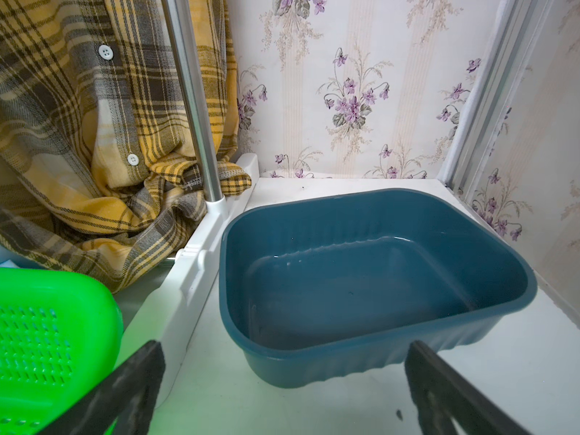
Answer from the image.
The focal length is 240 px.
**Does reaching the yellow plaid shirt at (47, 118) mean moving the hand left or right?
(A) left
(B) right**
(A) left

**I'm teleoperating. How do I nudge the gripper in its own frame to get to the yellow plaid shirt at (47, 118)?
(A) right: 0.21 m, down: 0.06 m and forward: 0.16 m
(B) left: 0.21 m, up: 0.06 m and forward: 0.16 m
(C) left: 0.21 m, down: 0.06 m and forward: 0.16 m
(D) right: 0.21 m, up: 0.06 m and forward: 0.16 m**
(B) left: 0.21 m, up: 0.06 m and forward: 0.16 m

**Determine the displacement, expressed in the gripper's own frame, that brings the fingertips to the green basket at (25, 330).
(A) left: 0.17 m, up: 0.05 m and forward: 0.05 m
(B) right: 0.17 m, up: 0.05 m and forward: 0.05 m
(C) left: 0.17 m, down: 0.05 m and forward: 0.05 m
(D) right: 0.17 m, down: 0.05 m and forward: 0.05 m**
(C) left: 0.17 m, down: 0.05 m and forward: 0.05 m

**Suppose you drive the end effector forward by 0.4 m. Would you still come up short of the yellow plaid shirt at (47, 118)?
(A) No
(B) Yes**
(A) No

